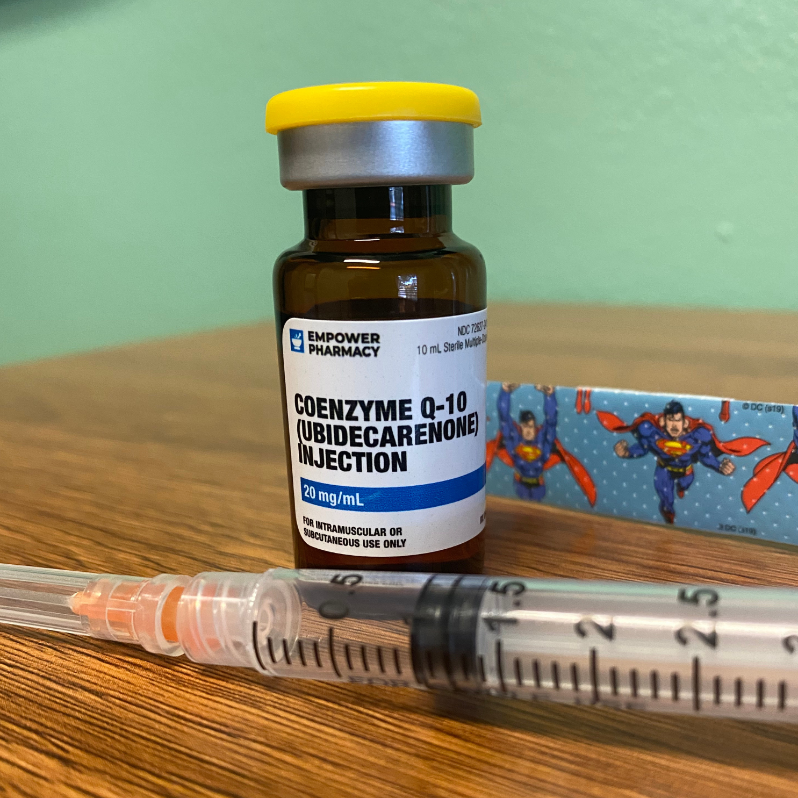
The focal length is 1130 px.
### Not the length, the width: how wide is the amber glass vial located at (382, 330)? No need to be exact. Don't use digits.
twenty-one millimetres

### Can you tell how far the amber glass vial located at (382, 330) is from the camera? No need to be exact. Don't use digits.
one hundred thirteen millimetres

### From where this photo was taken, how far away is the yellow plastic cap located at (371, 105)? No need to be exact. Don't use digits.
one hundred ten millimetres

